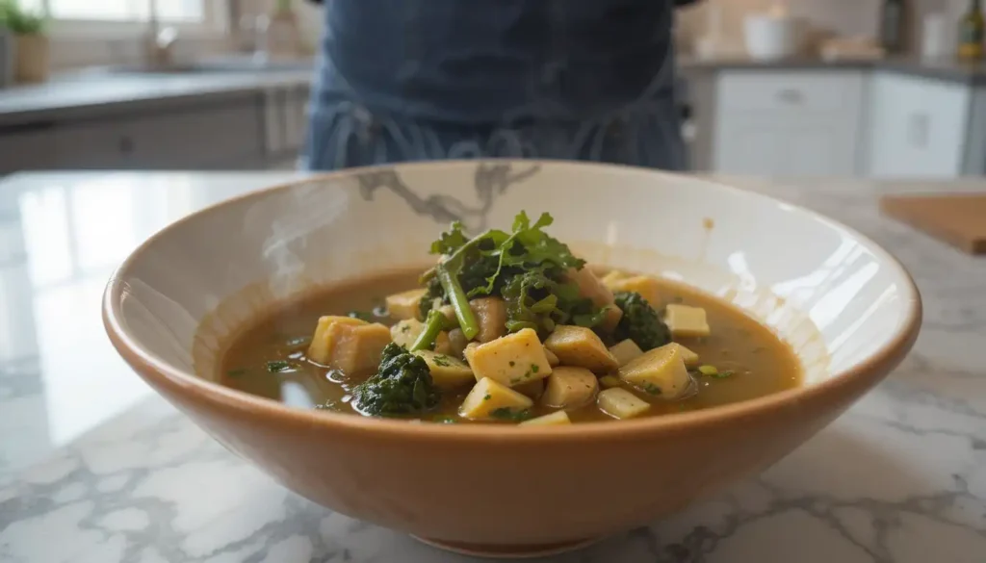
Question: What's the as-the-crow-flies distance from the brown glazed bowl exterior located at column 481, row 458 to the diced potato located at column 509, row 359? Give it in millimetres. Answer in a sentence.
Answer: In the real scene, the brown glazed bowl exterior located at column 481, row 458 and the diced potato located at column 509, row 359 are separated by 105 millimetres, point to point.

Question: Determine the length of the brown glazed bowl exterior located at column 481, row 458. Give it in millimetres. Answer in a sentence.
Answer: The span of the brown glazed bowl exterior located at column 481, row 458 along its longest direction is 195 millimetres.

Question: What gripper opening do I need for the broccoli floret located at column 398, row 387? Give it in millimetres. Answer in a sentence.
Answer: The width of the broccoli floret located at column 398, row 387 is 27 millimetres.

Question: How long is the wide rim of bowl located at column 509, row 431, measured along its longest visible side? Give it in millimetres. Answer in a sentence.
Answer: In the real world, the longest dimension of the wide rim of bowl located at column 509, row 431 is about 201 millimetres.

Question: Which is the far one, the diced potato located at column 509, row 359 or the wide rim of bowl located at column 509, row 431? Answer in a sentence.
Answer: Of the diced potato located at column 509, row 359 and the wide rim of bowl located at column 509, row 431, the more remote from the camera is the diced potato.

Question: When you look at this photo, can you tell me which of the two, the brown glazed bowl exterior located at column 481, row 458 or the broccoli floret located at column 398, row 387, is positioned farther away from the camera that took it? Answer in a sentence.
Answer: Checking the brown glazed bowl exterior located at column 481, row 458 against the broccoli floret located at column 398, row 387, the farther from the camera turns out to be the broccoli floret.

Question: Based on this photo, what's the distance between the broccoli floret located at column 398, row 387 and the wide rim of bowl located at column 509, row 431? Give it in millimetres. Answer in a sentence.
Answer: The distance from the broccoli floret located at column 398, row 387 to the wide rim of bowl located at column 509, row 431 is 106 millimetres.

